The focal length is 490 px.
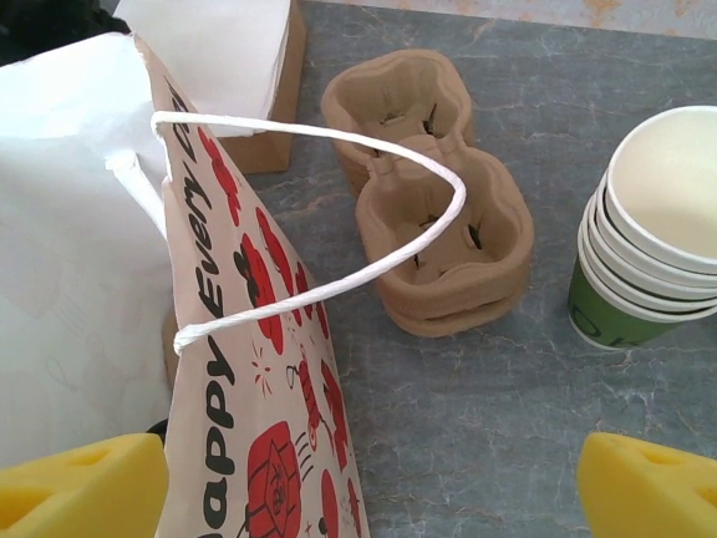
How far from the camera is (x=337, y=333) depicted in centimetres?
40.5

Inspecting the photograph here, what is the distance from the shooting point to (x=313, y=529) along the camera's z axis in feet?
0.691

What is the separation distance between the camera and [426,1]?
553mm

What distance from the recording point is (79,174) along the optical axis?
0.810 ft

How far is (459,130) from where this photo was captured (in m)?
0.341

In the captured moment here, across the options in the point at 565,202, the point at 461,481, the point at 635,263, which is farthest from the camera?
the point at 565,202

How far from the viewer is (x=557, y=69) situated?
1.589 feet

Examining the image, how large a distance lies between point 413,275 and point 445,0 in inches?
14.72

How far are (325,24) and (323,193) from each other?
0.243m

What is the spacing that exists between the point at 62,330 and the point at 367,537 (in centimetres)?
23.3

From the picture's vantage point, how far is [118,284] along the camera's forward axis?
0.324m

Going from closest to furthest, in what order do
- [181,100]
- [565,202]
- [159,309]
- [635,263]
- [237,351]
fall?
[237,351], [181,100], [635,263], [159,309], [565,202]

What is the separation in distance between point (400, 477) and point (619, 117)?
1.227ft

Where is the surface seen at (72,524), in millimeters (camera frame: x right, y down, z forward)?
(-39, 35, 67)

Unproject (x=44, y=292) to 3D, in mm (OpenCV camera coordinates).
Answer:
(-167, 12, 260)

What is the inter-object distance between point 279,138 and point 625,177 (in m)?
0.313

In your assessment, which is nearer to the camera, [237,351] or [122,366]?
[237,351]

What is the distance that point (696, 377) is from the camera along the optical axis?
0.339 meters

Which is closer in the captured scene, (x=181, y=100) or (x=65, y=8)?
(x=181, y=100)

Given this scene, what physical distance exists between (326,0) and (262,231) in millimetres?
455

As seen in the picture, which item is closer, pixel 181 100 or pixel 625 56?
pixel 181 100

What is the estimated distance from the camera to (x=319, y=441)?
255 millimetres

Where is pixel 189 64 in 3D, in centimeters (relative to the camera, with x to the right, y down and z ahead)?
(-17.2, -20.9, 50.0)
